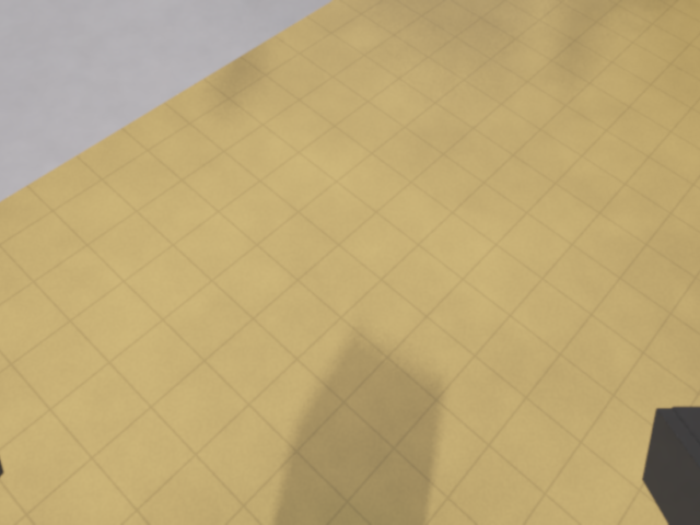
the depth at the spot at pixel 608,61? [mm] 260
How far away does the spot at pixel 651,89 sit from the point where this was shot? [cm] 25.3
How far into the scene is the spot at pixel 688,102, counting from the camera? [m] 0.250
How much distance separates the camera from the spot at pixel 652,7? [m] 0.283
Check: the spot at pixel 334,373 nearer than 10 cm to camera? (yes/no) No.
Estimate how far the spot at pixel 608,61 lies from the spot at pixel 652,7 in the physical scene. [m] 0.051
